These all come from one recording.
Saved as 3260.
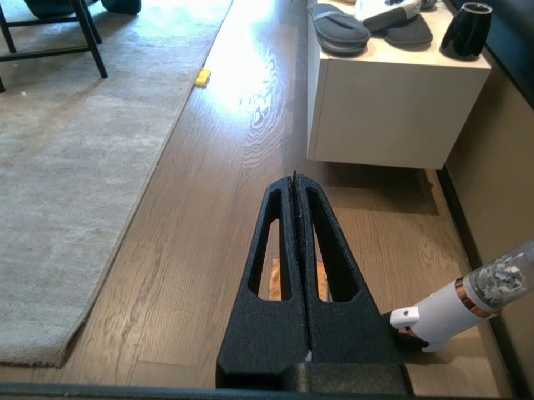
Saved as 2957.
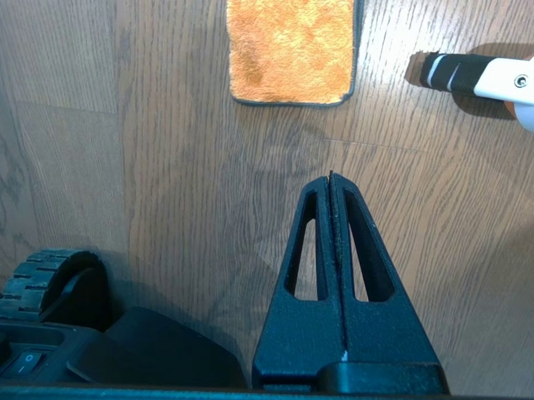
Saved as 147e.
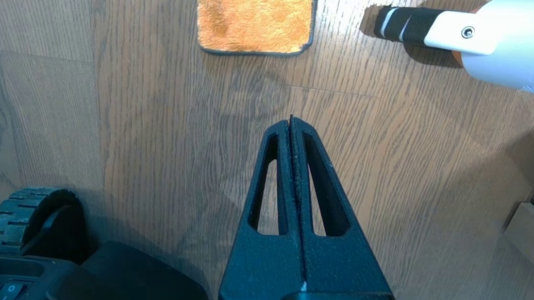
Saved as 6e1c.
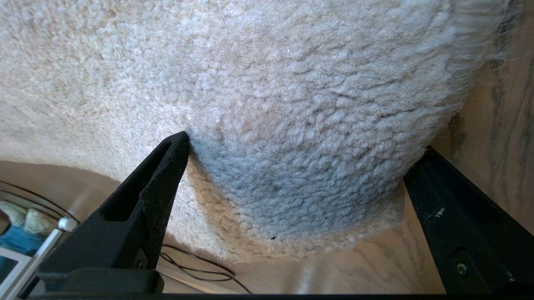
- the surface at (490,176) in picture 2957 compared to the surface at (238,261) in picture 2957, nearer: surface at (490,176) in picture 2957
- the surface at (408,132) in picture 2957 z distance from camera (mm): 411
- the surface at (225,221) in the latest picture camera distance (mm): 185
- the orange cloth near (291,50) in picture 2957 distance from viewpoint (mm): 387
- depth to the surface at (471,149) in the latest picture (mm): 127
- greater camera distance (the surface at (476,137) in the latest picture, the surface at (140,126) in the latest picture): surface at (140,126) in the latest picture
